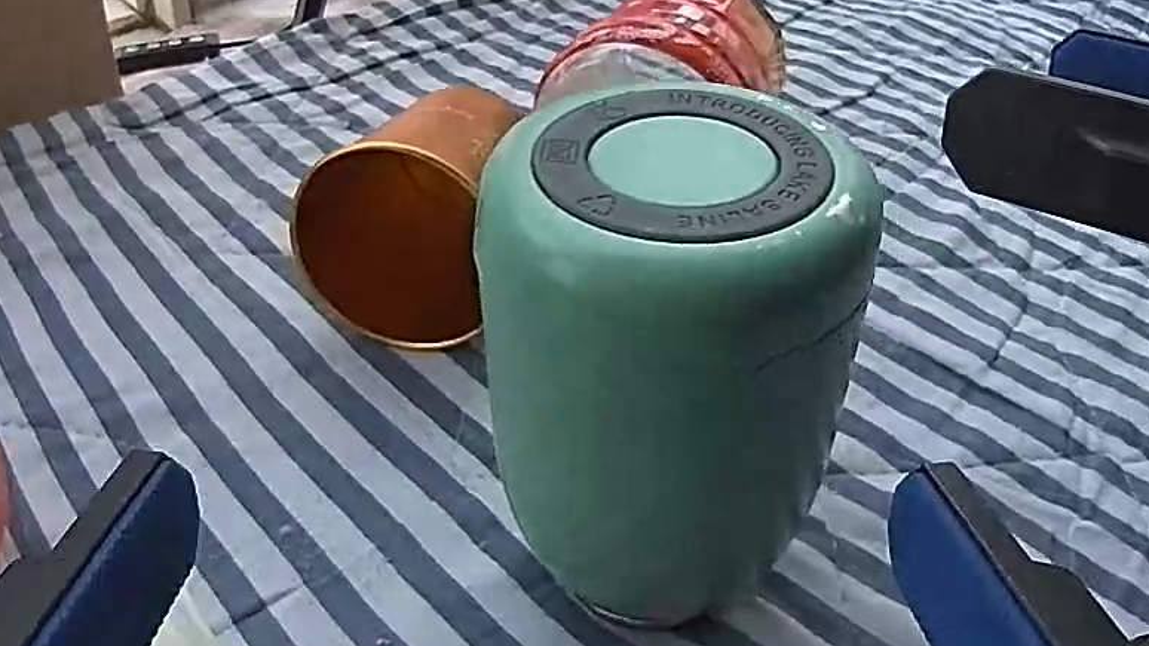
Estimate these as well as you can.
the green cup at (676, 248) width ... 0.069 meters
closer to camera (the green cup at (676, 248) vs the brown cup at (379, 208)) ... the green cup
